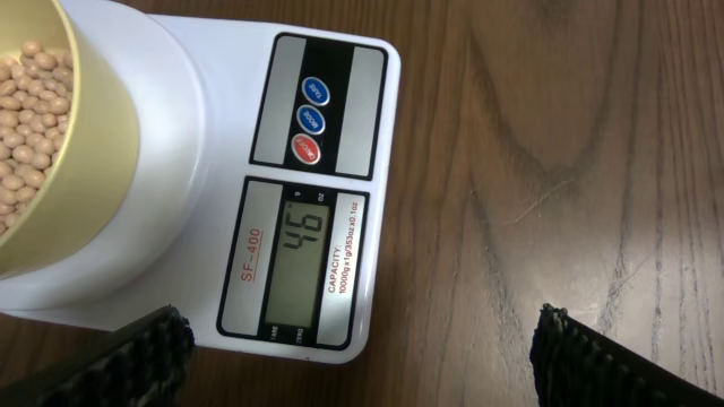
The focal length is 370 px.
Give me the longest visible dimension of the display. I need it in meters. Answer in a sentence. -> Tip to tip, the display measures about 0.051 metres.
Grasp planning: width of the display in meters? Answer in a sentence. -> The breadth of the display is about 0.020 metres.
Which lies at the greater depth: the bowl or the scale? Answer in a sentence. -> Out of the bowl and the scale, the one further from the camera is the scale.
